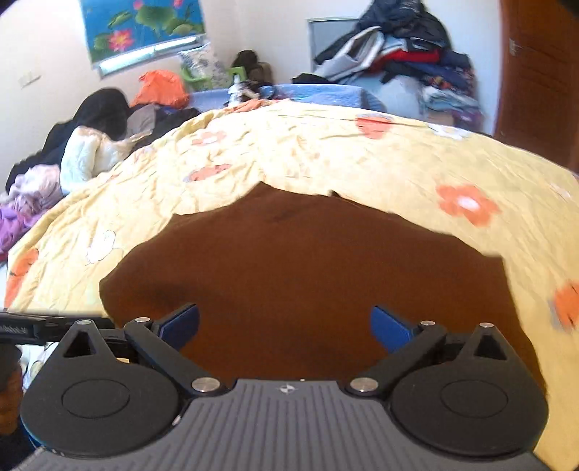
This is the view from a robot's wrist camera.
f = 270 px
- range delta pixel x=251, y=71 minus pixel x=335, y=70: 77 cm
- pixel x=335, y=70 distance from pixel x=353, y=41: 29 cm
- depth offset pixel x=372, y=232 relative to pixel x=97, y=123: -42 cm
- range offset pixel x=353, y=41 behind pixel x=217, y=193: 99 cm
